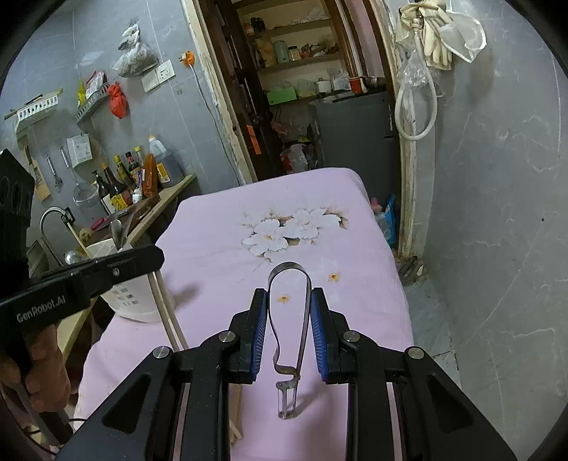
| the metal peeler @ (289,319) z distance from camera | 235 mm |
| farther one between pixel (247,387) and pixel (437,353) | pixel (437,353) |
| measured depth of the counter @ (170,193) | 761 mm |
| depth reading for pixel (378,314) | 211 mm |
